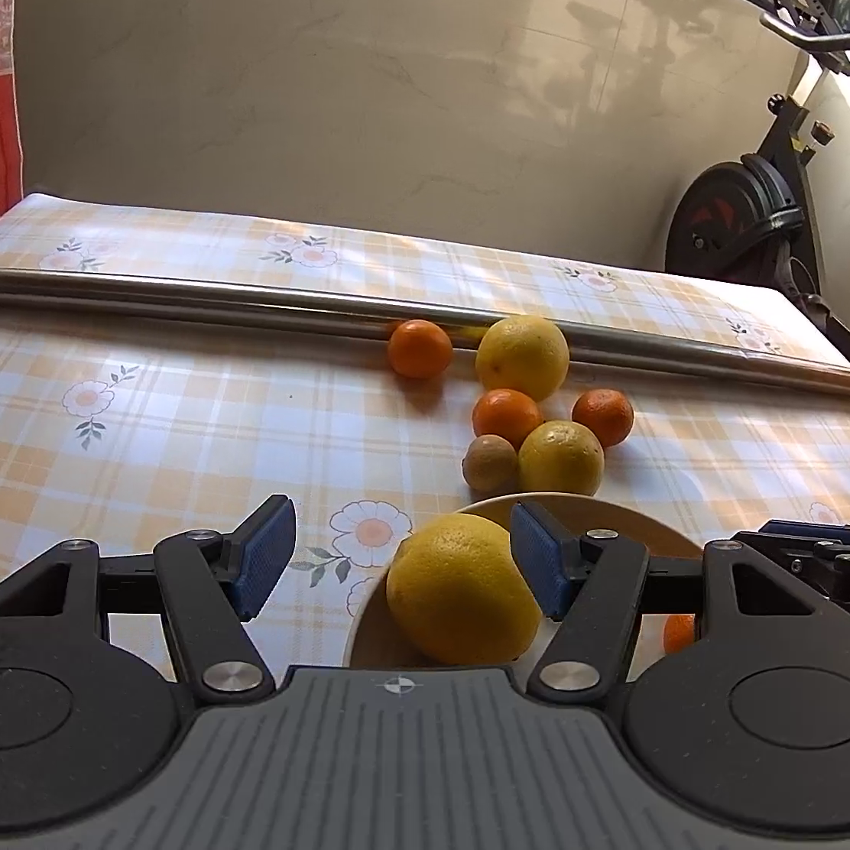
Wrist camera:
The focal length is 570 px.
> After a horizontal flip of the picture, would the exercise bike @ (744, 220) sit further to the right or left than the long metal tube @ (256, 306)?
left
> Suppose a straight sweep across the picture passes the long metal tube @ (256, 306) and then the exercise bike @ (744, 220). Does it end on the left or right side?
right
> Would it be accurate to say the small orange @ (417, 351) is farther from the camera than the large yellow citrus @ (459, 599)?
yes
